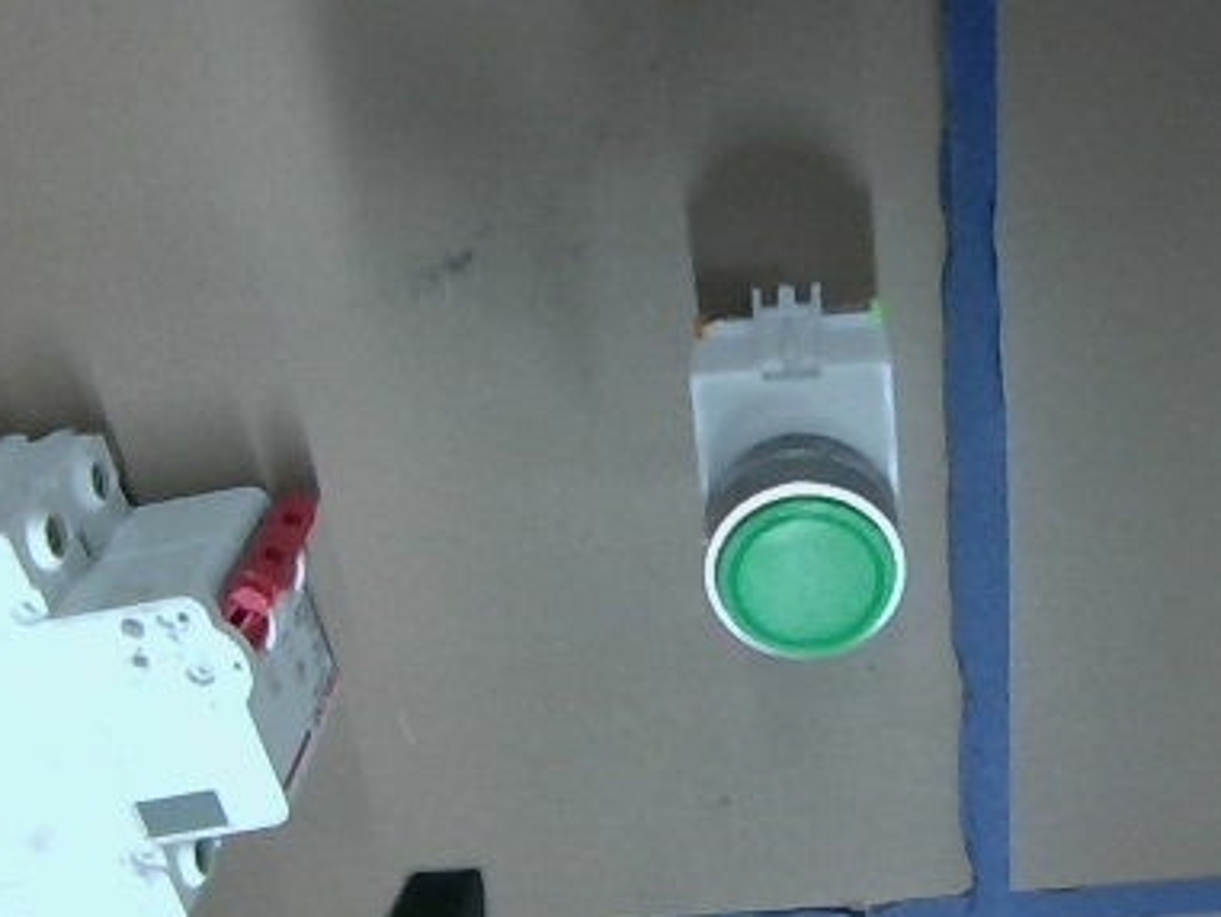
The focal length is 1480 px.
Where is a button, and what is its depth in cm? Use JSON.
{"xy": [805, 504], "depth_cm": 19.3}
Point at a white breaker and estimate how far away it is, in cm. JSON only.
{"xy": [62, 678], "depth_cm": 22.5}
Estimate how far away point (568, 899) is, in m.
0.292
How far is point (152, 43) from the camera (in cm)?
22.2
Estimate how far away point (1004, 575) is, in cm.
26.8
